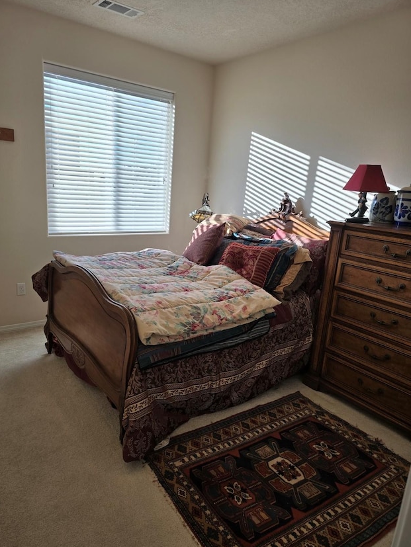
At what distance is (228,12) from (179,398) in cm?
274

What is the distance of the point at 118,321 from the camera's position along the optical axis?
1957 millimetres

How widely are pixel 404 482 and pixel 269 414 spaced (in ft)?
2.56

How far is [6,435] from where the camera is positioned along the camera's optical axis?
2086mm

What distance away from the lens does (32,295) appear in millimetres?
3550

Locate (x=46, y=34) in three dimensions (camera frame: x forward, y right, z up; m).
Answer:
(3.20, -1.32, 1.98)

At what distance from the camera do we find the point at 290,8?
2.73m

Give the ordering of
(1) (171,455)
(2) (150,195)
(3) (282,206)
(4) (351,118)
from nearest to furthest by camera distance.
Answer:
(1) (171,455), (4) (351,118), (3) (282,206), (2) (150,195)

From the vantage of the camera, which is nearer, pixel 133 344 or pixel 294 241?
pixel 133 344

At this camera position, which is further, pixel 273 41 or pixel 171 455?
pixel 273 41

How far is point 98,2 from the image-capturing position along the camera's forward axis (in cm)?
287

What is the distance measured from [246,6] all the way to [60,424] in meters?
3.03

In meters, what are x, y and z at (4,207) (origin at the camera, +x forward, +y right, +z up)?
(3.26, -1.70, 0.56)

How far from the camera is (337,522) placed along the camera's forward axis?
5.52 feet

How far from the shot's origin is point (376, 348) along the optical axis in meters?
2.36

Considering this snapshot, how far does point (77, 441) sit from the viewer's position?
208 centimetres

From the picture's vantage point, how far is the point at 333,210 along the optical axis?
3139 mm

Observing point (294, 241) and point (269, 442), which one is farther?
point (294, 241)

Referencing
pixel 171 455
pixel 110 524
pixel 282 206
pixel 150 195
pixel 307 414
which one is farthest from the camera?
pixel 150 195

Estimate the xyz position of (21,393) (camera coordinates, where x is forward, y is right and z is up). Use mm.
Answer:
(2489, -1187, -773)

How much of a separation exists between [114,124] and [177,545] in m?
3.48

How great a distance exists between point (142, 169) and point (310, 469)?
320cm

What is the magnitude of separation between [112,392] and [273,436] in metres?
0.95
